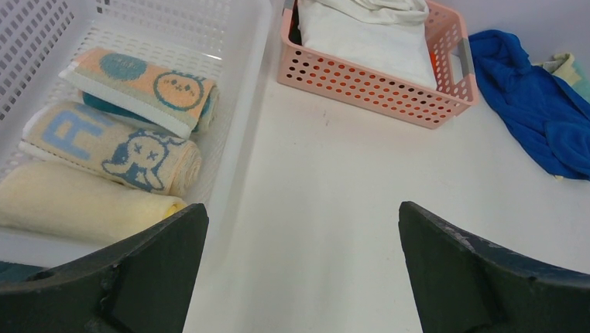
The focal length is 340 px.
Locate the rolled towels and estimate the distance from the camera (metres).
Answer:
(112, 147), 0.307 metres

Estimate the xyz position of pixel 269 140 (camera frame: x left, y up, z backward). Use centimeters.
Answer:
(3.3, 3.4, -43.8)

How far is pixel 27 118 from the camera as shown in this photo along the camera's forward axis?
0.37 metres

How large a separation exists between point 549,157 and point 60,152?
2.289ft

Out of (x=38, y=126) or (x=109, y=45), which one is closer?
(x=38, y=126)

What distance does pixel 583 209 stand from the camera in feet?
1.78

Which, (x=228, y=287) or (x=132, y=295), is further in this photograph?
(x=228, y=287)

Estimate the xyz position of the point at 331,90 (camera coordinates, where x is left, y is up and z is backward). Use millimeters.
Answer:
(-52, 110, -480)

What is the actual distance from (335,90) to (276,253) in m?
0.24

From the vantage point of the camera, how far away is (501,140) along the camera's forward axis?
0.57 meters

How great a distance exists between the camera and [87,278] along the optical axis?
0.07 meters

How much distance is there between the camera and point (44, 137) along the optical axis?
300mm

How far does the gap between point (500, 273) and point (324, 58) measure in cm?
39.1

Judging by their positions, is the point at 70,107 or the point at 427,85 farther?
the point at 427,85

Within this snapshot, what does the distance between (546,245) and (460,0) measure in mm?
420

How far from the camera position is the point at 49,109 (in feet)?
1.01

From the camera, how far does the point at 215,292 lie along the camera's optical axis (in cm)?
34.0

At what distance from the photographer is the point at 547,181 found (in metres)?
0.55
